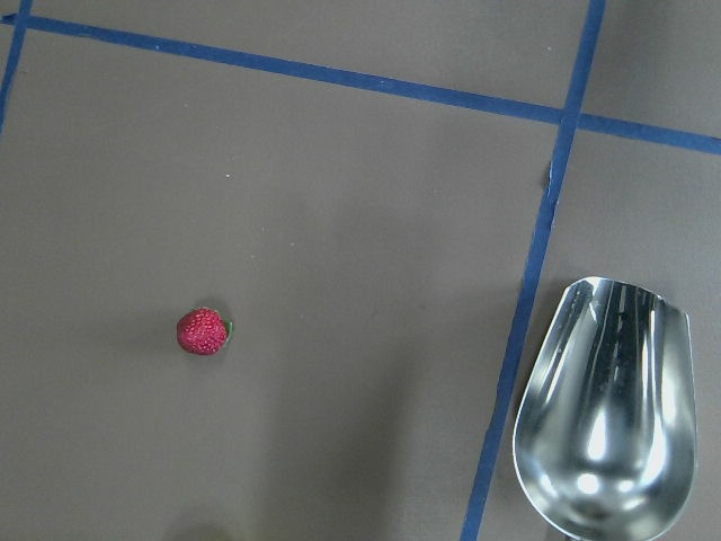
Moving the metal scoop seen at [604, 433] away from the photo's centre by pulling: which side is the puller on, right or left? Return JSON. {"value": "right"}
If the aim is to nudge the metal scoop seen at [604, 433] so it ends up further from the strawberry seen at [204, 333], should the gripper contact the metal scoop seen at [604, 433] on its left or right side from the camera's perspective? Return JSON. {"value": "left"}
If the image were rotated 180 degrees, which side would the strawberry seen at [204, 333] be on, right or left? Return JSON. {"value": "right"}
